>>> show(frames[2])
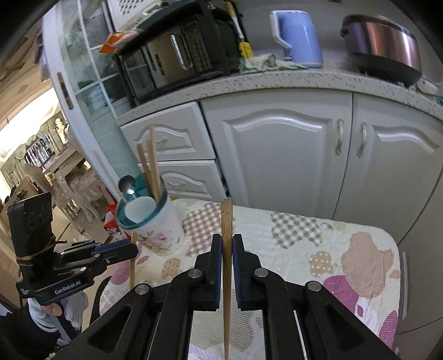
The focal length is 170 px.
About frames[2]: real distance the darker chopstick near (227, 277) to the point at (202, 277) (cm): 5
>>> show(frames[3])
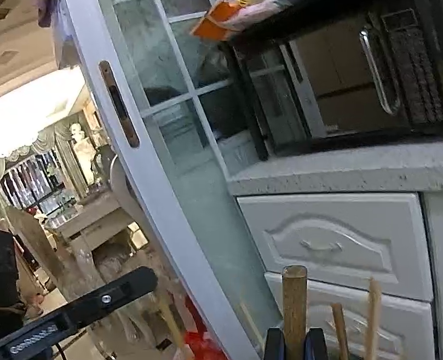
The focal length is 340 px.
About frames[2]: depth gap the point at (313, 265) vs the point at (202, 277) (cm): 17
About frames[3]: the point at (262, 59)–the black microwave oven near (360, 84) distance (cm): 26
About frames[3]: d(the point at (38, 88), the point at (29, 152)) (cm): 225
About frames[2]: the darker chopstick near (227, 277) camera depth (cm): 12
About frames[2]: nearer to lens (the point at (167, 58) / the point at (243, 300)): point at (243, 300)
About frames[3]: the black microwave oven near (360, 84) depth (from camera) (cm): 57
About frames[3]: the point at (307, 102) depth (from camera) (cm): 69
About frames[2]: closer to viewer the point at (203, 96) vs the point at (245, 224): point at (245, 224)
